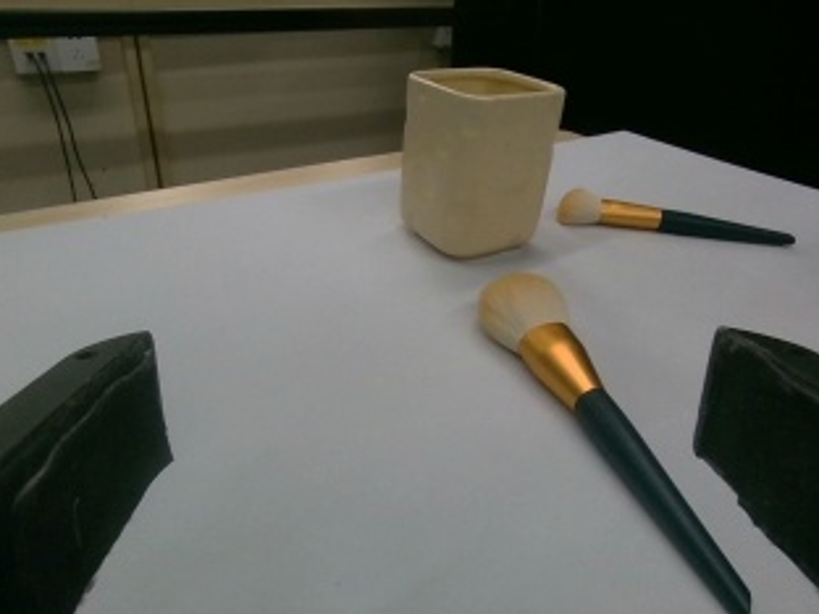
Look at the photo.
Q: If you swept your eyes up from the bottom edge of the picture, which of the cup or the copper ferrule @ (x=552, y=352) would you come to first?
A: the copper ferrule
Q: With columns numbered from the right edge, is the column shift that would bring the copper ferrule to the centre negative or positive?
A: positive
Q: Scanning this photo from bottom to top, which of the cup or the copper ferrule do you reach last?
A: the cup
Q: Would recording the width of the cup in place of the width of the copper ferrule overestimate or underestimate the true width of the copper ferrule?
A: overestimate
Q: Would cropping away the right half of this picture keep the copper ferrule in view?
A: no
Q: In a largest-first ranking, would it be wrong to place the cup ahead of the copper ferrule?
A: no
